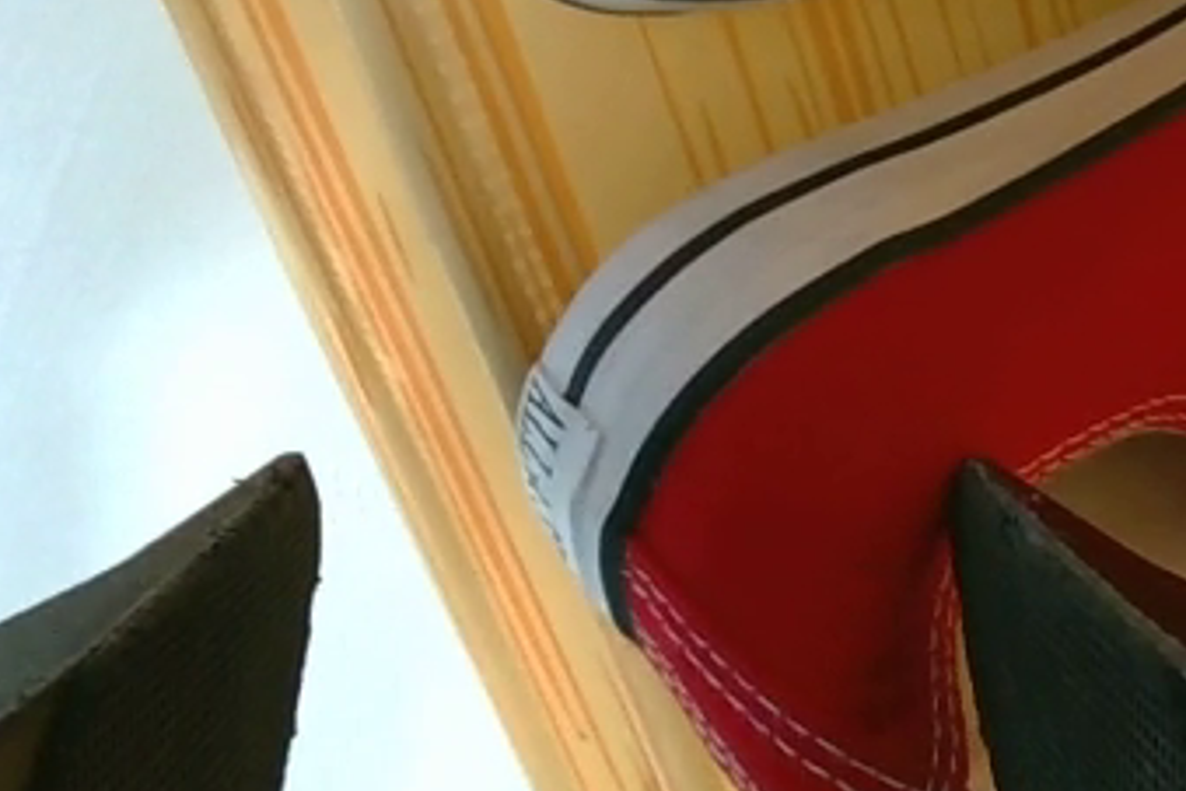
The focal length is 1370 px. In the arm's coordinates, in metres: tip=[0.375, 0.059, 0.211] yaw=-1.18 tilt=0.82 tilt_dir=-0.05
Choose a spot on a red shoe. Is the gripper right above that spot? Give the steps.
Red shoe: pixel (1124, 271)
Spot straight below the gripper: (630, 484)
Gap right in the picture: about 0.051 m
Gap up in the picture: about 0.022 m
Picture right, in the arm's axes = (cos(yaw), sin(yaw)) = (cos(-1.18), sin(-1.18)) = (0.381, -0.925)
Picture up, in the arm's axes = (-sin(yaw), cos(yaw)) = (0.925, 0.381)
Move = gap right * picture right + gap up * picture up = 0.051 * (0.381, -0.925) + 0.022 * (0.925, 0.381) = (0.040, -0.039) m
New position = tip + move = (0.375, 0.059) + (0.040, -0.039) = (0.415, 0.020) m
Length of the move = sqrt(0.040^2 + (-0.039)^2) = 0.056 m
Lined up (within 0.02 m)? 0.056 >= 0.02, so no
